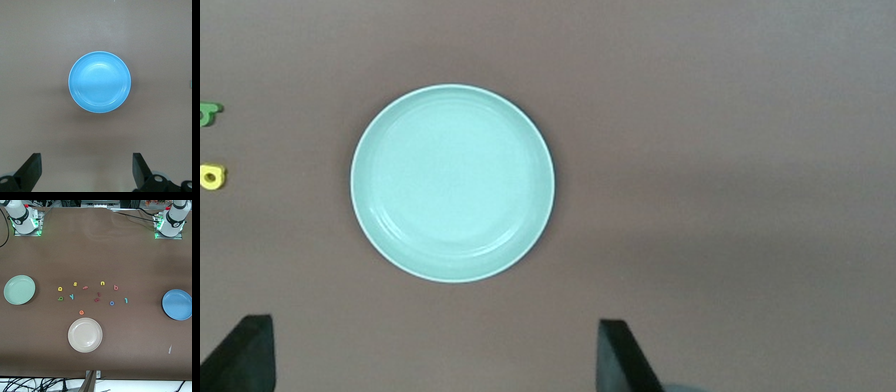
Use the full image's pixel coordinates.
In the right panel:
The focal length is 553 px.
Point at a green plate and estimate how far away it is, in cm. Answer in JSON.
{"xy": [452, 183], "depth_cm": 55.5}
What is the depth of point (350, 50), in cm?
54.2
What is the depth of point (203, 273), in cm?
58.9
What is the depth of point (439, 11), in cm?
53.2
